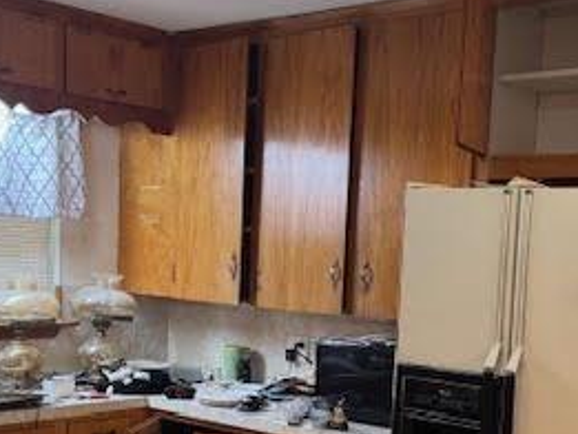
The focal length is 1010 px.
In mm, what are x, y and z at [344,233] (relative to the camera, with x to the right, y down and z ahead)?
(209, 65, 3794)

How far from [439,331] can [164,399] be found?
1441 millimetres

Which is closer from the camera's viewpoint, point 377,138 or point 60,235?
point 377,138

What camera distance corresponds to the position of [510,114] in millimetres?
3296

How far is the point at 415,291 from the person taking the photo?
290 centimetres

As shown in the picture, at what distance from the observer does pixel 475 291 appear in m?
2.78

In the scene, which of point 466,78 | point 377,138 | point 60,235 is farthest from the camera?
point 60,235

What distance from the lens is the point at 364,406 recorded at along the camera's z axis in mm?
3501

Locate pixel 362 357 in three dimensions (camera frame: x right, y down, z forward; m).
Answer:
(0.26, 0.49, 3.52)

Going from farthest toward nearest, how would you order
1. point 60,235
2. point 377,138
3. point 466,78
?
point 60,235 → point 377,138 → point 466,78

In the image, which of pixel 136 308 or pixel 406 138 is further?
pixel 136 308

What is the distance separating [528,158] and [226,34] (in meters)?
1.60

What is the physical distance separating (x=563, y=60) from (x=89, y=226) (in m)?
2.21

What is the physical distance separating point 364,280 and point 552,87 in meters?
0.97

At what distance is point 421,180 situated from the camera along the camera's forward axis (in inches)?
141

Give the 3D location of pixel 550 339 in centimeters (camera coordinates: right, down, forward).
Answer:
(69, 32, 263)

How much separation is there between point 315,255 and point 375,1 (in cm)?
96

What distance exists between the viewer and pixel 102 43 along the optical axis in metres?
4.24

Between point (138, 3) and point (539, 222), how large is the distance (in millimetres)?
1962

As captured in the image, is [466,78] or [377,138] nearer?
[466,78]

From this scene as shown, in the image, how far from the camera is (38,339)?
431 cm

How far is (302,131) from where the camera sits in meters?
3.98

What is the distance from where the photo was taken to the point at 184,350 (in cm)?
474
